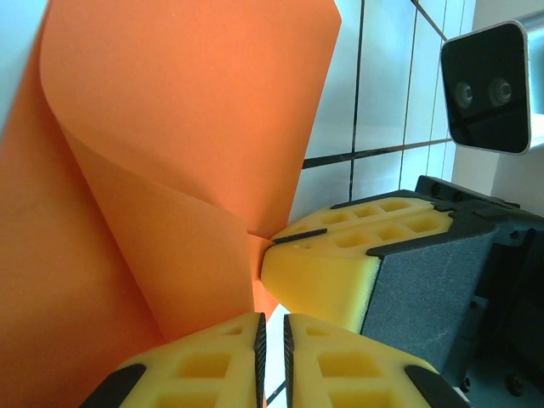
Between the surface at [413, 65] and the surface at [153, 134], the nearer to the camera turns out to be the surface at [153, 134].
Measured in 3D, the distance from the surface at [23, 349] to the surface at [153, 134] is 0.051m.
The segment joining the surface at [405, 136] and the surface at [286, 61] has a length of 0.171m.
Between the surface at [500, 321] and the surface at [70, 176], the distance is 0.131m.
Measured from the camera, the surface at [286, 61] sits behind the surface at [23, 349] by 0.053m.
